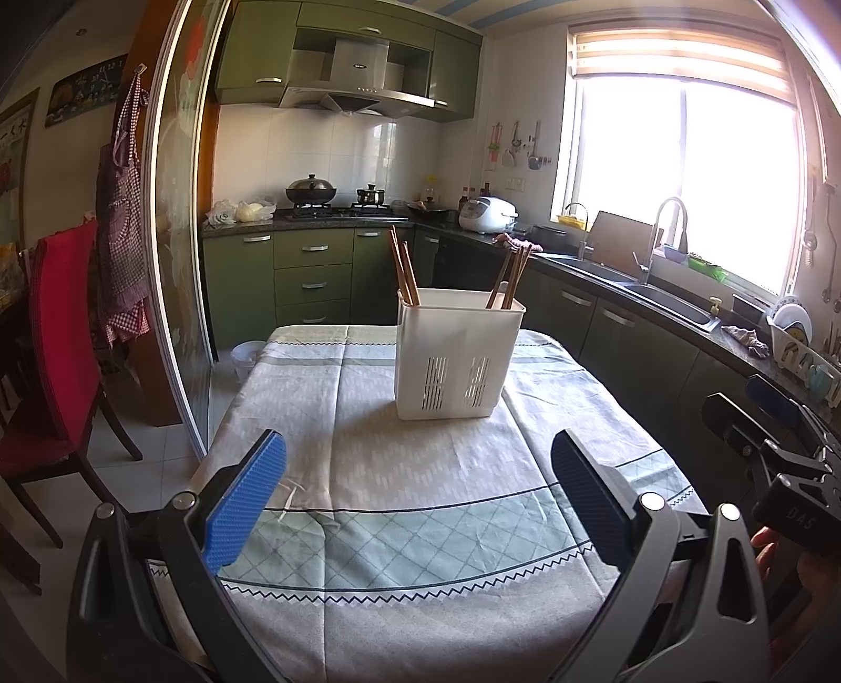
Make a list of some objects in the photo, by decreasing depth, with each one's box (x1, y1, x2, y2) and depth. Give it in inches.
black wok with lid: [285, 174, 336, 204], 65.2 in
white rice cooker: [459, 196, 518, 233], 63.6 in
small black pot: [530, 224, 567, 253], 60.5 in
stainless steel range hood: [280, 39, 434, 118], 59.0 in
white plastic bucket: [231, 341, 265, 384], 58.8 in
wooden cutting board: [586, 211, 652, 277], 51.0 in
stainless steel sink: [537, 254, 635, 284], 49.0 in
stainless steel sink: [623, 283, 720, 332], 38.5 in
white plastic bucket: [394, 289, 526, 420], 14.4 in

